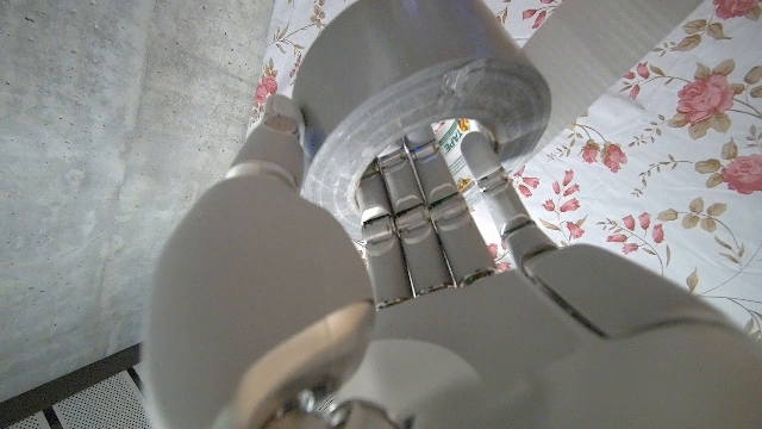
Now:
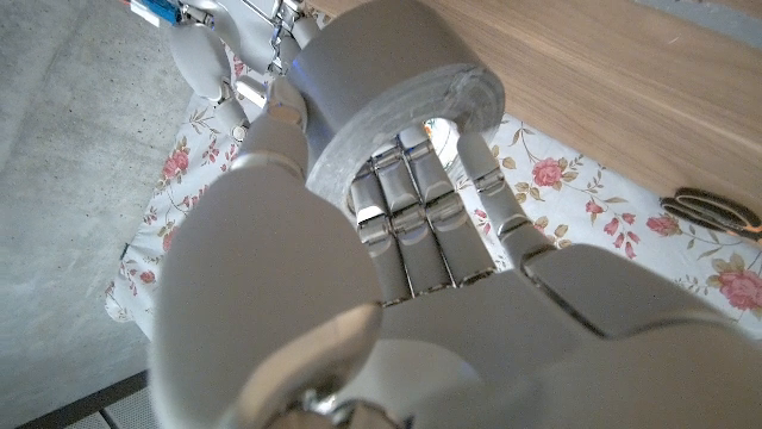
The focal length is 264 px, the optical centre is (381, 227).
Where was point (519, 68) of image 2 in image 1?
out of view
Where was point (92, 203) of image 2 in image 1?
[201, 137]
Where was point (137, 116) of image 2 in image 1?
[226, 46]
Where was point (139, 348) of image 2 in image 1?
hidden
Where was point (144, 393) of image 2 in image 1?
hidden
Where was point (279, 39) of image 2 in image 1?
out of view
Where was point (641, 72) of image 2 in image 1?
out of view
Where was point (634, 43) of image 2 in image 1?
out of view
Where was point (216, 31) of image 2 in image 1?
out of view
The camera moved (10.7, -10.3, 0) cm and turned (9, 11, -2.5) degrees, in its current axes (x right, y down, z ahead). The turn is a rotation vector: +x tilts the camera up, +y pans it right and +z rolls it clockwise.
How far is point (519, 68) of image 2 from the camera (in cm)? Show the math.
In image 1: out of view, so can't triangulate
Depth ≈ 38.1 cm
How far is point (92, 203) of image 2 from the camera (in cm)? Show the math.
In image 1: (201, 137)
Lens distortion: small, but non-square pixels can throw off triangulation
Depth ≈ 76.3 cm
